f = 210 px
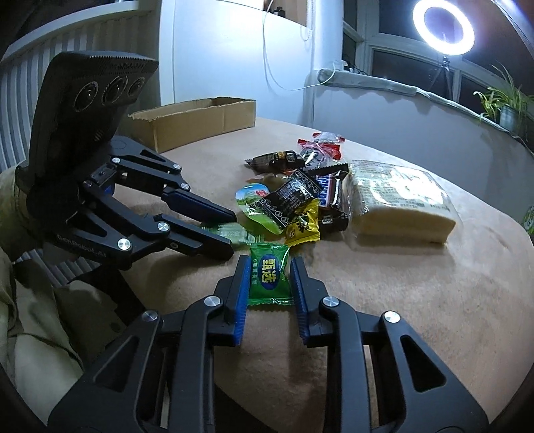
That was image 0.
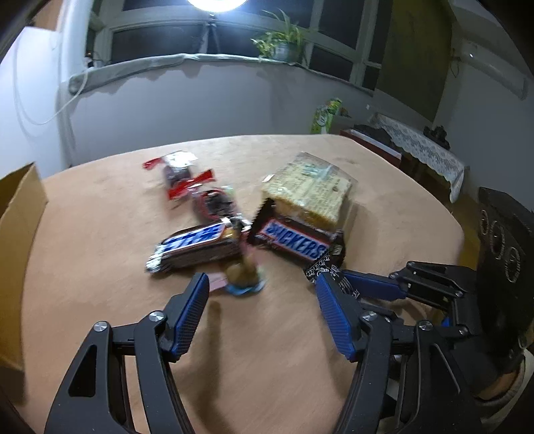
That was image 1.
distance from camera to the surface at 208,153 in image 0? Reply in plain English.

Approximately 11.4 inches.

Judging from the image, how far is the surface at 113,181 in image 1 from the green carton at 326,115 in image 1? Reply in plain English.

Somewhere around 36.7 inches.

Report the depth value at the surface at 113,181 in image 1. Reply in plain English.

The camera is 8.7 inches from the surface at 113,181 in image 1.

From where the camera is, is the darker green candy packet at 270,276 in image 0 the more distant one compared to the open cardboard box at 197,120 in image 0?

No

